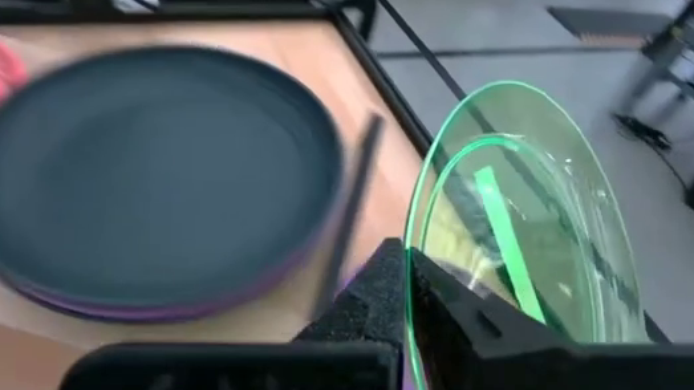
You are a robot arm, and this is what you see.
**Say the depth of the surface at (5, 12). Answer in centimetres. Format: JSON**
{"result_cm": 54.2}

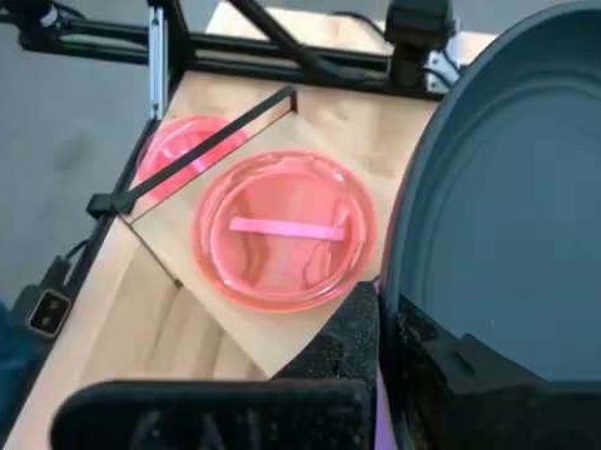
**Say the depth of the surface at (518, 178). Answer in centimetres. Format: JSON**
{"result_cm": 13.6}

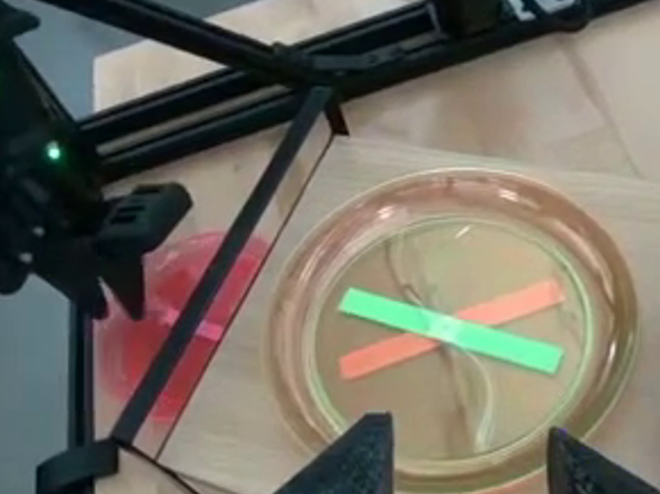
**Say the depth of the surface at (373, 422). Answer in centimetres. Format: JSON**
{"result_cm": 10.2}

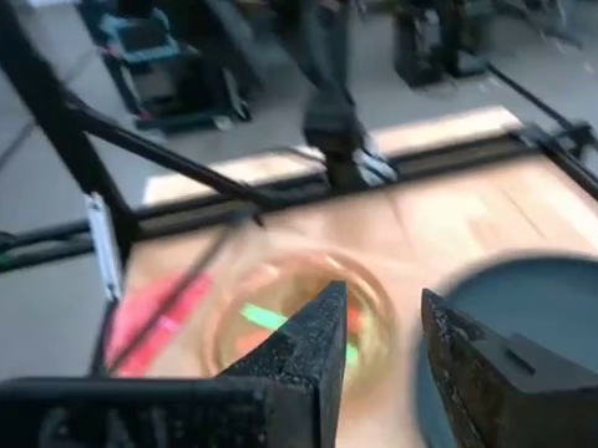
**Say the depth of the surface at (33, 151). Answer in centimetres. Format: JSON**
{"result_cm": 295.0}

